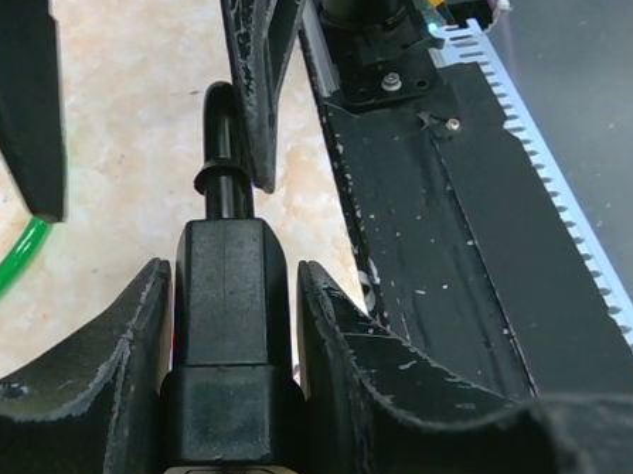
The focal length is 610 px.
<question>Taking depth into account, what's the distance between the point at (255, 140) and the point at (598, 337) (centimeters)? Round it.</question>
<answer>That's roughly 25 cm.</answer>
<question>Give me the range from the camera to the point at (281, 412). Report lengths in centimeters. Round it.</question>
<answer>It's 11 cm away.</answer>
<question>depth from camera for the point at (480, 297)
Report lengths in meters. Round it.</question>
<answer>Approximately 0.35 m.</answer>
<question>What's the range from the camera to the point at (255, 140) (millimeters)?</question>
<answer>That's 146 mm.</answer>
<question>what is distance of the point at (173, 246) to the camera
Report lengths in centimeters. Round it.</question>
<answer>37 cm.</answer>
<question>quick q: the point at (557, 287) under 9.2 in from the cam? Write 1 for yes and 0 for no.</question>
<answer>0</answer>
